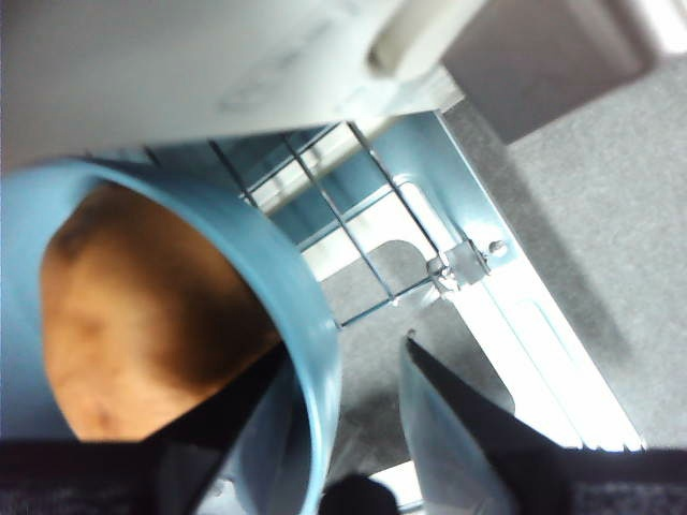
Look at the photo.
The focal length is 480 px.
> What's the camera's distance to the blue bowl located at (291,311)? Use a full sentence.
In camera coordinates, the blue bowl located at (291,311) has a depth of 104 millimeters.
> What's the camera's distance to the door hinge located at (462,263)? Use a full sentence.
In camera coordinates, the door hinge located at (462,263) has a depth of 180 millimeters.
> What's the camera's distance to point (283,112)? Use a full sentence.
In camera coordinates, point (283,112) has a depth of 70 millimeters.
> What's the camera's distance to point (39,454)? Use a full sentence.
In camera coordinates, point (39,454) has a depth of 56 millimeters.
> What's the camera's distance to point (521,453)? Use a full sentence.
In camera coordinates, point (521,453) has a depth of 66 millimeters.
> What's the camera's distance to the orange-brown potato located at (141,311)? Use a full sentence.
In camera coordinates, the orange-brown potato located at (141,311) has a depth of 114 millimeters.
